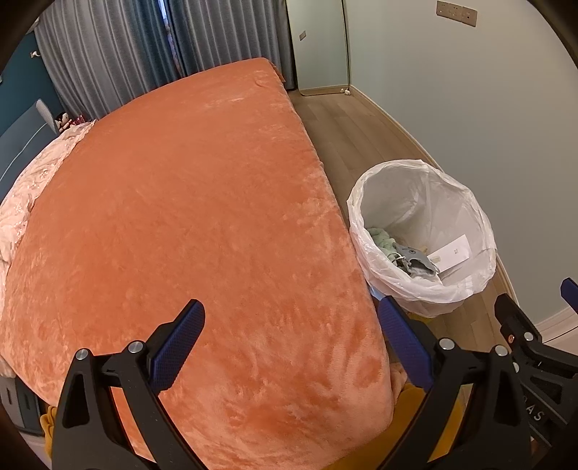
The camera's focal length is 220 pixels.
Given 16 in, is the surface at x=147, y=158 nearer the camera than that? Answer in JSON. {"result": false}
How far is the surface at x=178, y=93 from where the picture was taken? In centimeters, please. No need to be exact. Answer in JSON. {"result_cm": 84}
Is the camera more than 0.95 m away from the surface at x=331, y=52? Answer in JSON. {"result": true}
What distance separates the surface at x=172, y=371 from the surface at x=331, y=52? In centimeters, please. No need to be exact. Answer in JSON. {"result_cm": 222}
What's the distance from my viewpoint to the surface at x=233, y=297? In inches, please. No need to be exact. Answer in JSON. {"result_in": 11}
